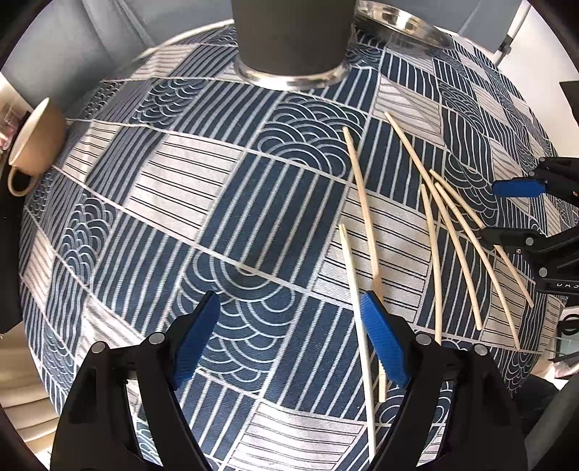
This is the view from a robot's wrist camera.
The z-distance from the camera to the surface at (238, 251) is 126 mm.
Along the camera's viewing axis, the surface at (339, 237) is 128 mm out.
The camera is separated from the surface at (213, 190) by 135 mm.
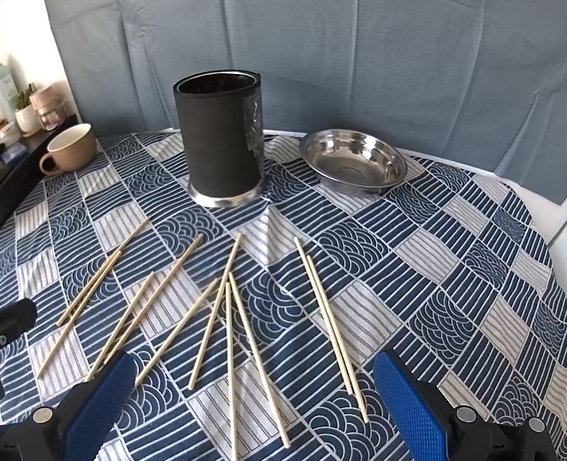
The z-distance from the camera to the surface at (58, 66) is 432 mm.
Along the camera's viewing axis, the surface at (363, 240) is 368 mm out.
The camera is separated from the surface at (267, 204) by 398 mm.
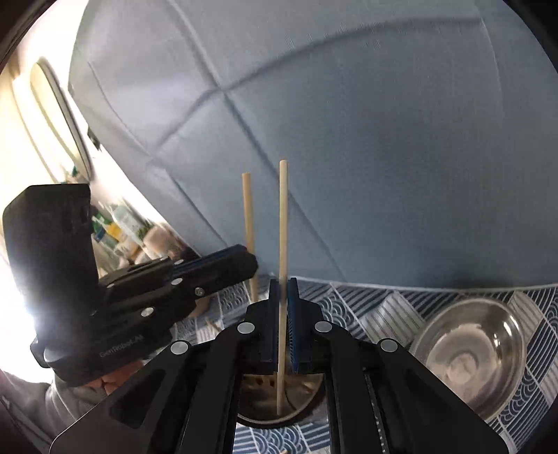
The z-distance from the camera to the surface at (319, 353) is 71 mm.
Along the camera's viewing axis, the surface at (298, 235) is 271 mm out.
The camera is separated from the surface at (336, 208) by 205 mm.
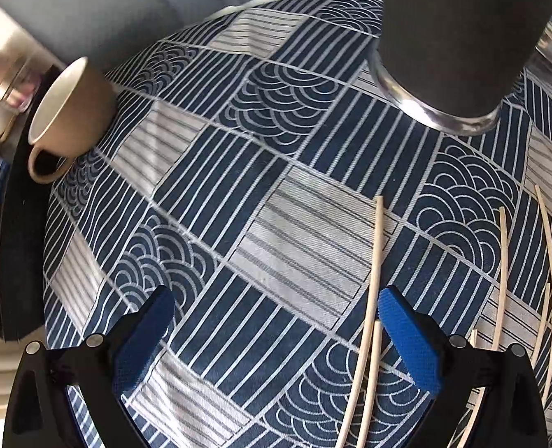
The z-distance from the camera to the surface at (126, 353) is 64 mm.
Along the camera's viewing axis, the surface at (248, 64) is 180 mm out.
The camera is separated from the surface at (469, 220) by 120 mm.
